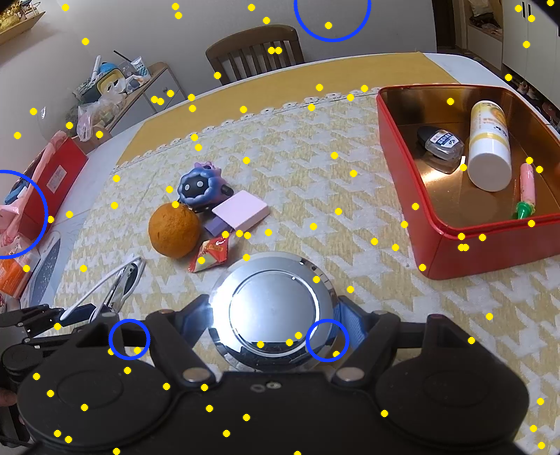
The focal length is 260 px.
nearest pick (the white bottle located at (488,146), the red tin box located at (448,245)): The red tin box.
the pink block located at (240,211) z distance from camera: 24.2cm.
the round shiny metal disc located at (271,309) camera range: 11.9cm.
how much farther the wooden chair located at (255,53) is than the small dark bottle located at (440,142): 70.7cm.
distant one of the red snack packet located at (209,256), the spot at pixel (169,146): The spot at pixel (169,146).
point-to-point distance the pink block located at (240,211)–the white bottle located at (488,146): 23.3cm.
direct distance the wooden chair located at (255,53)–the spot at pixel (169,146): 81.0cm.
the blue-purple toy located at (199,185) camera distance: 24.7cm.
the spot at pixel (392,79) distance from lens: 32.7cm.
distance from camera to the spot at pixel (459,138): 19.9cm.
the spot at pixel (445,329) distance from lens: 7.3cm.
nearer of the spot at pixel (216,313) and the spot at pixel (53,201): The spot at pixel (216,313).
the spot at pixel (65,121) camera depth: 67.4cm.
